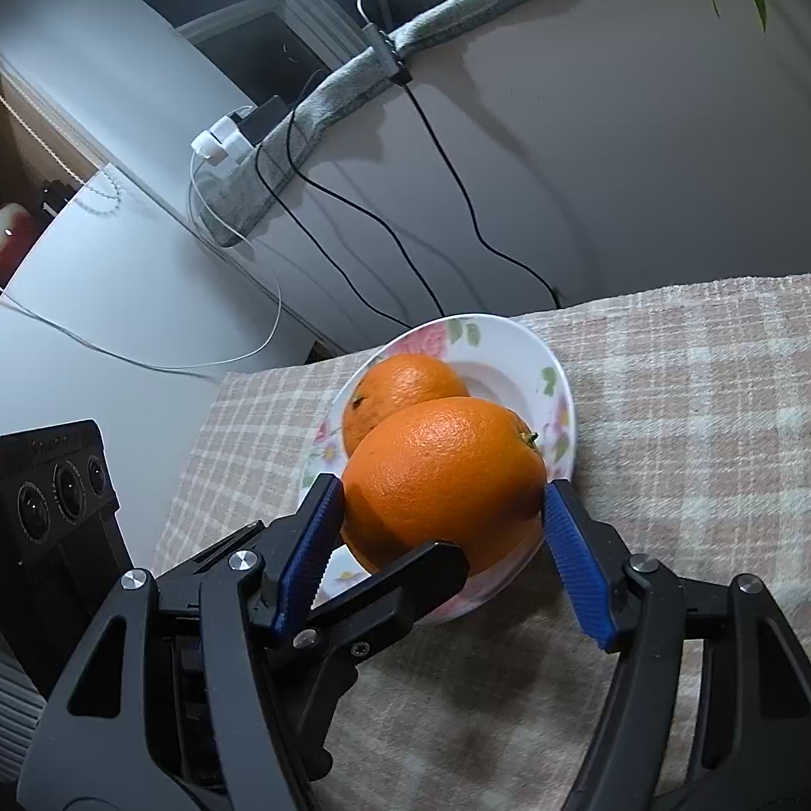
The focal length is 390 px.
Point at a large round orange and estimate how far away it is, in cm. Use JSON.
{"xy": [401, 380], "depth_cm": 18.8}
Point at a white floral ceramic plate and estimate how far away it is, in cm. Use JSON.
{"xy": [500, 360], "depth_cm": 21.1}
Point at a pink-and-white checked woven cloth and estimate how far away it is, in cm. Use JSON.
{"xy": [762, 426], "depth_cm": 13.0}
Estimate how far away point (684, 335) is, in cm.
17.6
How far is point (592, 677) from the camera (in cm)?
12.0
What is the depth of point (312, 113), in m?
0.300
